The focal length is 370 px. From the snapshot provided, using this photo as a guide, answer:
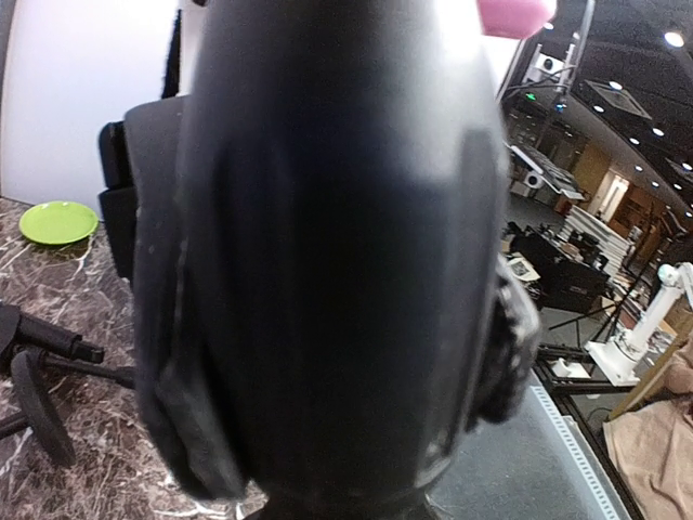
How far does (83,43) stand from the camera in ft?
1.612

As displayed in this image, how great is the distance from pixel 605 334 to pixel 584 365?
8.432 feet

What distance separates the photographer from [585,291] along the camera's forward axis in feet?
10.699

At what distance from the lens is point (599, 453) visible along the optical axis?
1.730 ft

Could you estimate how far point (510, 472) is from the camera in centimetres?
44.1

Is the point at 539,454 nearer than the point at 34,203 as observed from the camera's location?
Yes

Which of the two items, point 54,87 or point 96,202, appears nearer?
point 54,87

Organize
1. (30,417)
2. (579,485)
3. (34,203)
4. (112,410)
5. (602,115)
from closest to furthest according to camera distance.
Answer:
(30,417) → (112,410) → (579,485) → (34,203) → (602,115)

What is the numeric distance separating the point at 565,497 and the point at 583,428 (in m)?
0.216

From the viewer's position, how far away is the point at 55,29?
46.0cm

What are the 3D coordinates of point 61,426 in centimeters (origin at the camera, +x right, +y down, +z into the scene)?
(-26.6, 15.9, 26.4)

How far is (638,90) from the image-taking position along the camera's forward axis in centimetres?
335.3

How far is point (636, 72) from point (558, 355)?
4.644 m

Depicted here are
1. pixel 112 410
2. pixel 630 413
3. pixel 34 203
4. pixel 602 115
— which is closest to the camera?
pixel 112 410

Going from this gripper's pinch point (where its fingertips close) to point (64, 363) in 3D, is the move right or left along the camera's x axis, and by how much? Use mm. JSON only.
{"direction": "left", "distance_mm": 297}

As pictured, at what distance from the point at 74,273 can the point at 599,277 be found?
4163 millimetres

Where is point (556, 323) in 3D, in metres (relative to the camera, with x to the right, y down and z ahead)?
(1.992, 0.562, 2.953)

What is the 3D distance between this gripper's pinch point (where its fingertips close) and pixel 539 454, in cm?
57.9

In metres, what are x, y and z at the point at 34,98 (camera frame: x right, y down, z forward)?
(-0.604, -0.325, 0.516)

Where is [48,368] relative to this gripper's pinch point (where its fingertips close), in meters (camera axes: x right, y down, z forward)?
(-0.341, 0.071, 0.238)

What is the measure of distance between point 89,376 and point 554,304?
150.35 inches

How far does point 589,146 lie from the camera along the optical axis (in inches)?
184.13

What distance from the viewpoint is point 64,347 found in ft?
1.059

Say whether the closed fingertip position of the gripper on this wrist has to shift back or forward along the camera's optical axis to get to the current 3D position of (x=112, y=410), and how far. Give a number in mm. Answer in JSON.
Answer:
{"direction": "forward", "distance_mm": 241}

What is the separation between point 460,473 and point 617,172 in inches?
234.39

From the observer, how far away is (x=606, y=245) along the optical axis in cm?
377.5
